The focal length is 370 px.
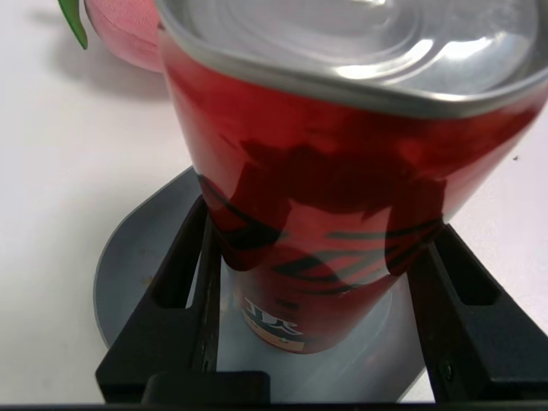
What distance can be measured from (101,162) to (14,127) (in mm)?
58

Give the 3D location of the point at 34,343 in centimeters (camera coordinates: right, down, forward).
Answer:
(-11.0, 6.3, 16.8)

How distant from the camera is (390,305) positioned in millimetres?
174

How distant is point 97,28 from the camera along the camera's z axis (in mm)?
184

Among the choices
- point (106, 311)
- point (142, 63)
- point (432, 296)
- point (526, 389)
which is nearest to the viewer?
point (526, 389)

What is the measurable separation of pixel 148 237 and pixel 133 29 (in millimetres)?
97

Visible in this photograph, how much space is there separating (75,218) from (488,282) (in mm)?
186

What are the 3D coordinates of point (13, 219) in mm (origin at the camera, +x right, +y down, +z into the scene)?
(-134, 7, 190)

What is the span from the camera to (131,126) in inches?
8.37

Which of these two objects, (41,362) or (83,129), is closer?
(41,362)

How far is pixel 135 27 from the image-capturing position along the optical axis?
17.0 cm

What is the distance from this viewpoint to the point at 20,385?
16.1 cm

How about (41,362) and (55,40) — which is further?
(55,40)

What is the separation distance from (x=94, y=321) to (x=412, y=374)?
5.77 inches

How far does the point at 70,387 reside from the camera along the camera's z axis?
16.1 cm

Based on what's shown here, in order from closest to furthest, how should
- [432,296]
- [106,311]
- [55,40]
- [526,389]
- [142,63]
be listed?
[526,389] → [432,296] → [106,311] → [142,63] → [55,40]

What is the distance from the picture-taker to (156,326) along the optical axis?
0.268 feet

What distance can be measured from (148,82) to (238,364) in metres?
0.168

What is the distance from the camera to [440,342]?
90 millimetres

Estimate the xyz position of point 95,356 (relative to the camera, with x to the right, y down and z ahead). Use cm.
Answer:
(-8.1, 6.8, 16.6)

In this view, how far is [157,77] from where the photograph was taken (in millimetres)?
225

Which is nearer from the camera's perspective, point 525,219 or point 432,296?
point 432,296

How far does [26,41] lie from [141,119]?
98 mm
